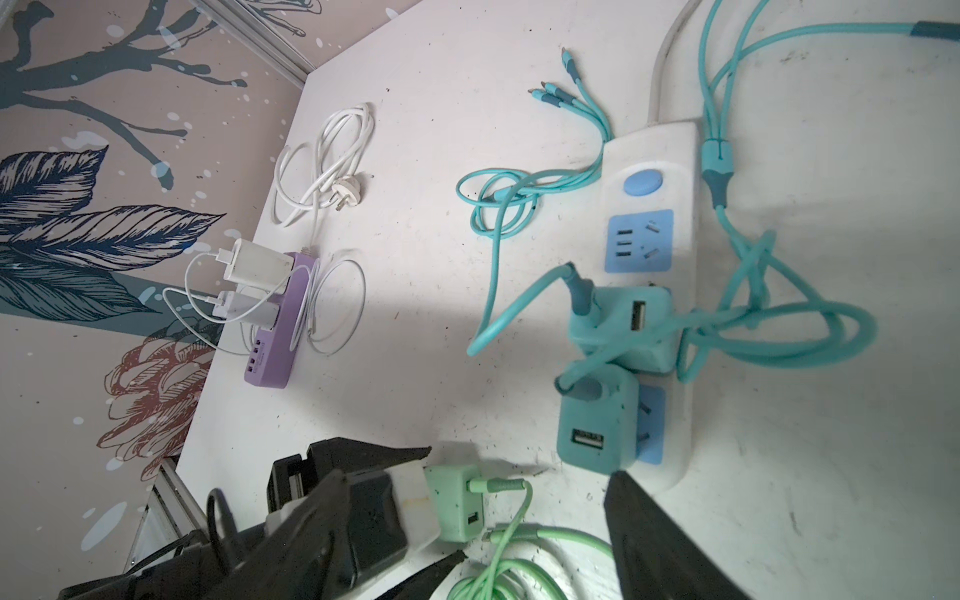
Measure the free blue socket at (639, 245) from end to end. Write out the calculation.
Actual size ≈ 3.3 cm
Opposite edges: (639, 213), (639, 272)
Size in pixels = 272 − 213 = 59 px
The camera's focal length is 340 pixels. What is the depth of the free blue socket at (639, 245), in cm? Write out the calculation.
Distance = focal length × actual size / size in pixels = 340 × 3.3 / 59 = 19.0 cm
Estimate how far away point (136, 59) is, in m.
0.526
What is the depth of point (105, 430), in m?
0.524
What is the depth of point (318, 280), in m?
0.436
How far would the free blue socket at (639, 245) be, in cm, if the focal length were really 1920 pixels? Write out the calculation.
Distance = focal length × actual size / size in pixels = 1920 × 3.3 / 59 = 107.4 cm
